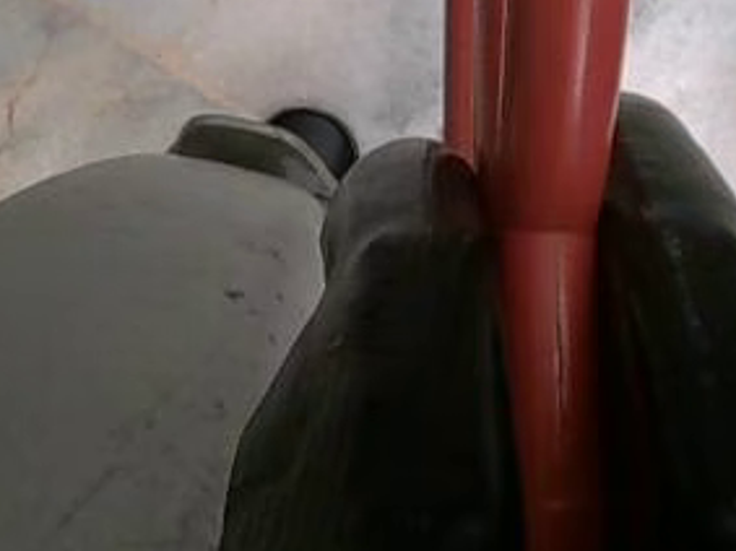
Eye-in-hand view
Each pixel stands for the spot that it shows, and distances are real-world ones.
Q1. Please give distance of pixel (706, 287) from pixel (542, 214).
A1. I get 1.2 cm.

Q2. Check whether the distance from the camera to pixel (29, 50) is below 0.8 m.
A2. Yep

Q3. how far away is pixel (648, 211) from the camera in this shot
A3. 7.0 cm, roughly.

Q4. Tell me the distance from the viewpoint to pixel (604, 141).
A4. Depth: 7.1 cm.

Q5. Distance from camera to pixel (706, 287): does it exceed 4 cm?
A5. Yep

